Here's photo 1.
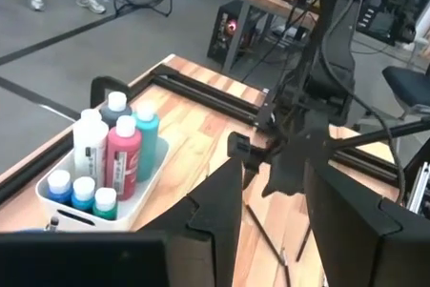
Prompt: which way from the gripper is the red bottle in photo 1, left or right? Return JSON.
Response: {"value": "left"}

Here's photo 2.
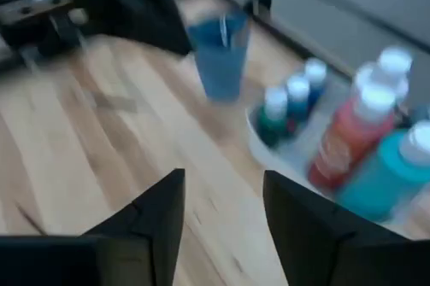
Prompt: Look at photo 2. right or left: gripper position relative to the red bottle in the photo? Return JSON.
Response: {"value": "left"}

